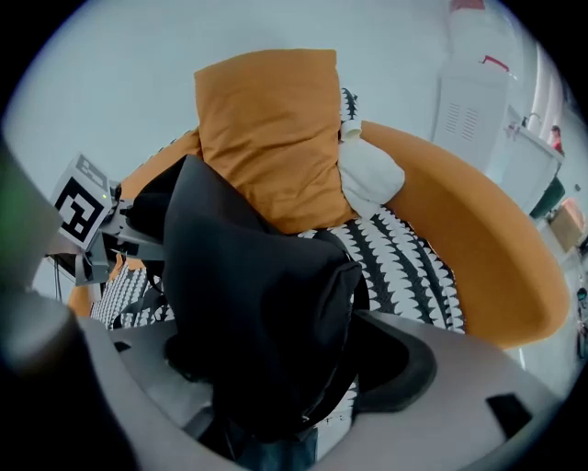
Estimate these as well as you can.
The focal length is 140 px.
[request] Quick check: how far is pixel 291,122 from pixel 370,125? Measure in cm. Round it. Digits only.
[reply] 25
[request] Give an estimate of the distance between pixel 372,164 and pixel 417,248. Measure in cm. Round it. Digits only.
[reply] 18
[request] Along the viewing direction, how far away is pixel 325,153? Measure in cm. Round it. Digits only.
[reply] 26
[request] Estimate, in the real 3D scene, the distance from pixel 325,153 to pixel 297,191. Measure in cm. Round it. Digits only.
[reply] 10
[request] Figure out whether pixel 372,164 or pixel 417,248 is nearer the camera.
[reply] pixel 417,248
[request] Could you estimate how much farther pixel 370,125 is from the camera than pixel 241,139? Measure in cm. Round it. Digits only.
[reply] 7
